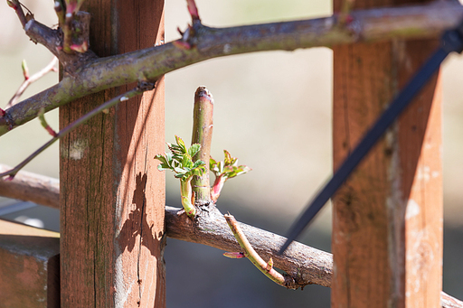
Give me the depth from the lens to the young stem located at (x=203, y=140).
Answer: It's about 27 cm away.
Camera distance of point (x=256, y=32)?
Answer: Point (x=256, y=32) sits about 17 cm away.
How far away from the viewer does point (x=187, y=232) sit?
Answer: Somewhere near 26 cm.
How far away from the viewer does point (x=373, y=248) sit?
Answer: Roughly 18 cm from the viewpoint.
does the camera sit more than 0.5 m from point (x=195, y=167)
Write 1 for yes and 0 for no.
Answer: 0
